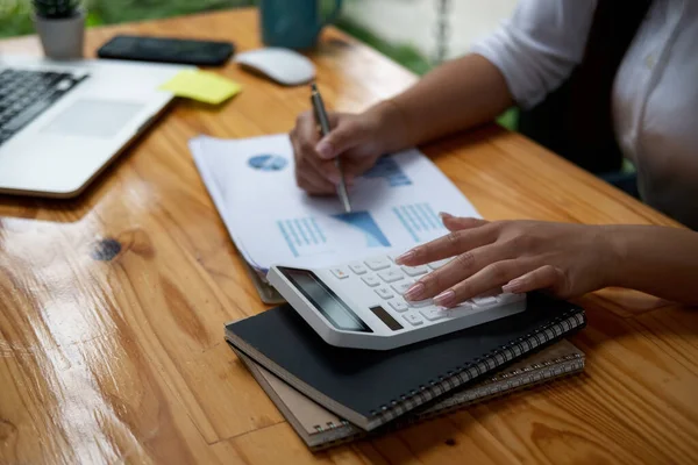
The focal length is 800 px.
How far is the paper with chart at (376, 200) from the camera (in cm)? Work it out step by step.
Edges: (214, 204), (466, 198)
Real size parallel to the image plane ≈ 27.8 cm
Size in pixels = √((466 − 214)² + (204 − 198)²) = 252 px
Depth = focal length × real size ÷ size in pixels = 800 × 27.8 ÷ 252 = 88.3 cm
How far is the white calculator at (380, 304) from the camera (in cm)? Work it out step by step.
Edges: (303, 319), (525, 295)
Real size parallel to the image plane ≈ 18.2 cm
Size in pixels = √((525 − 303)² + (319 − 295)²) = 223 px
Depth = focal length × real size ÷ size in pixels = 800 × 18.2 ÷ 223 = 65.3 cm
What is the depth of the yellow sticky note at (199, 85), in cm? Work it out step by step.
Edges: (159, 87), (241, 89)
Real size parallel to the image plane ≈ 11.9 cm
Size in pixels = √((241 − 159)² + (89 − 87)²) = 82 px
Depth = focal length × real size ÷ size in pixels = 800 × 11.9 ÷ 82 = 116.1 cm
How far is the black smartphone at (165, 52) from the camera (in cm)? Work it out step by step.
Edges: (101, 46), (233, 55)
Real size parallel to the image plane ≈ 20.9 cm
Size in pixels = √((233 − 101)² + (55 − 46)²) = 132 px
Depth = focal length × real size ÷ size in pixels = 800 × 20.9 ÷ 132 = 126.7 cm
